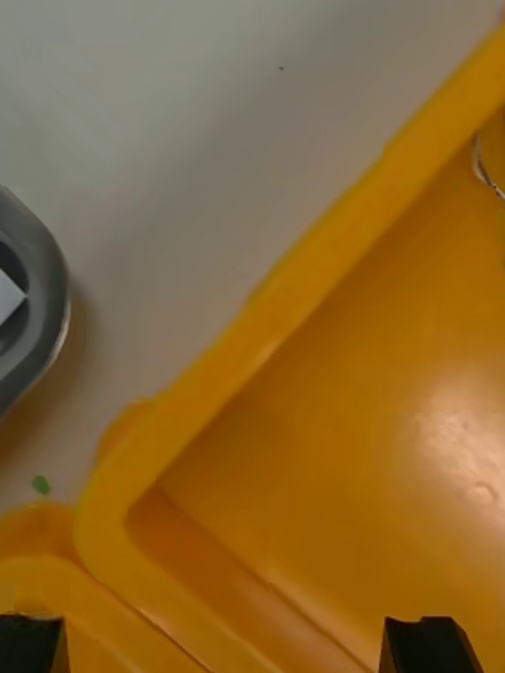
camera to the spot at pixel (461, 13) distance pls
Report lengths in millimetres.
Answer:
285
Can you tell how far the spot at pixel (71, 176) is from the camera in millimetres?
Answer:
261
How much is the distance from the spot at pixel (135, 172) to the spot at pixel (461, 13) in millimetres?
Answer:
151
At what distance from the camera does the spot at pixel (149, 270) appear in millimetres?
Answer:
271
Distance of the spot at pixel (309, 355) from the lens in millimetres?
Answer:
285
Estimate depth: the spot at pixel (135, 172). Report lengths in millimetres.
Answer:
266
